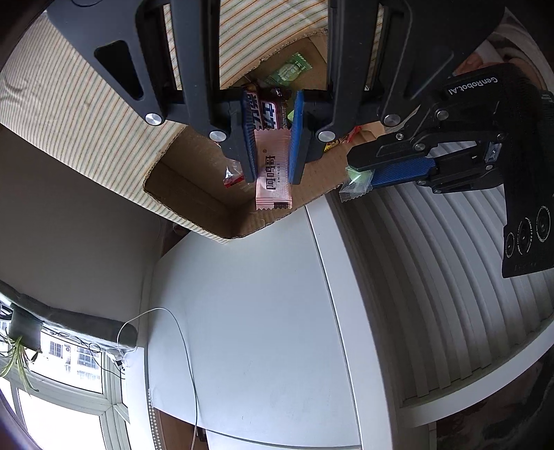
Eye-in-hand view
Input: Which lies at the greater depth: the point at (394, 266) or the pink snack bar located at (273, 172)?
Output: point at (394, 266)
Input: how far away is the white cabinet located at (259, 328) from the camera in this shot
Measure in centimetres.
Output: 30.4
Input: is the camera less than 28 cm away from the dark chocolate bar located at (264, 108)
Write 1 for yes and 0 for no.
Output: 1
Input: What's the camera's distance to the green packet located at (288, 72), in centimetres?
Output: 17.7
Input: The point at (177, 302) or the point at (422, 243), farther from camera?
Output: point at (177, 302)
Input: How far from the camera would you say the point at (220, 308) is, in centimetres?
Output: 37.7
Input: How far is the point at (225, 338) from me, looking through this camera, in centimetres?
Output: 33.9
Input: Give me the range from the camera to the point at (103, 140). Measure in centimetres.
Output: 19.7
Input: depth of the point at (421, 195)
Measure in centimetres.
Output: 34.8
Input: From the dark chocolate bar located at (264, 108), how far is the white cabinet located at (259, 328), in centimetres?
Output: 29.9
